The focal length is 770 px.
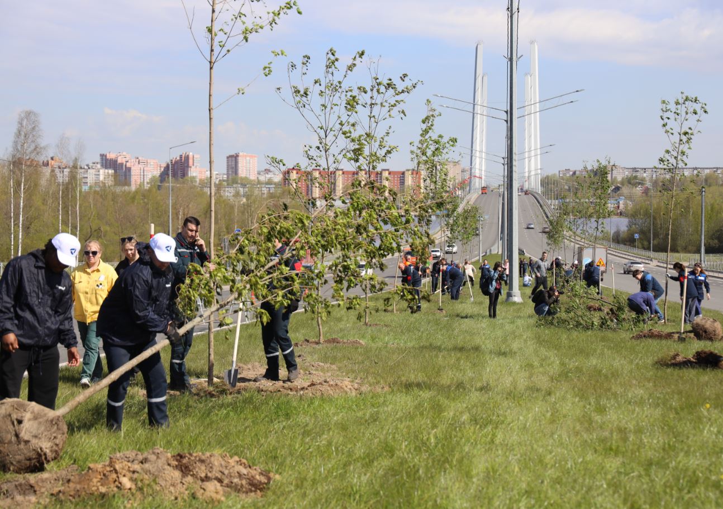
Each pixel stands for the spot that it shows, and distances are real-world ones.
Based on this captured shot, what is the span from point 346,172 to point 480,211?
55658 mm

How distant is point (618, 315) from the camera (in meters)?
16.1

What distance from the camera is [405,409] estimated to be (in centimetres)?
756

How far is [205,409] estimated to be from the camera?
25.1ft

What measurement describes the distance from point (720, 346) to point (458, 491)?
9252mm

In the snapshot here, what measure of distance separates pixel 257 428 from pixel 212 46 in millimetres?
4898

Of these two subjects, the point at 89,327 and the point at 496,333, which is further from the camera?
the point at 496,333

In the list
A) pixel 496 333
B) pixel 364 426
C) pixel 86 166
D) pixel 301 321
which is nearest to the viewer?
pixel 364 426

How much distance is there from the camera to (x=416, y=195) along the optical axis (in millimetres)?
17906

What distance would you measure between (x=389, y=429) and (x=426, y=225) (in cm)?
413

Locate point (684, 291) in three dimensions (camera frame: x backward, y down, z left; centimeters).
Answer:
(-1501, 72, -627)

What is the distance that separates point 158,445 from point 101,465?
43.1 inches

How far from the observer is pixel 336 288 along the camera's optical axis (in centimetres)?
737

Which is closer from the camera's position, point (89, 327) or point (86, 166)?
point (89, 327)

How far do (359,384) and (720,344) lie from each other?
22.8ft

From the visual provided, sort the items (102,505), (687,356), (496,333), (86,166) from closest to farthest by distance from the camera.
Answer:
(102,505), (687,356), (496,333), (86,166)

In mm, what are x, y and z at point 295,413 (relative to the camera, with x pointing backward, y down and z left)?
(-7477, 1539, 635)

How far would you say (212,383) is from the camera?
9.14 metres

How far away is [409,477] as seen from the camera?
5352mm

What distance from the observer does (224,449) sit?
19.8ft

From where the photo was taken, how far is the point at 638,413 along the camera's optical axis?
723 centimetres

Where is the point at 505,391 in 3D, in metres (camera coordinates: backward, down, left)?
(-8.55, 1.52, -1.60)

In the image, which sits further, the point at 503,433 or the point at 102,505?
the point at 503,433
